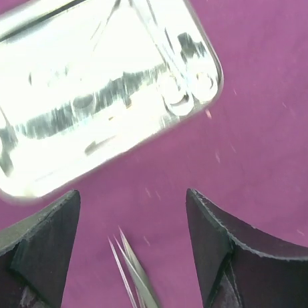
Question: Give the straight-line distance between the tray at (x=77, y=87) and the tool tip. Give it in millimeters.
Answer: 149

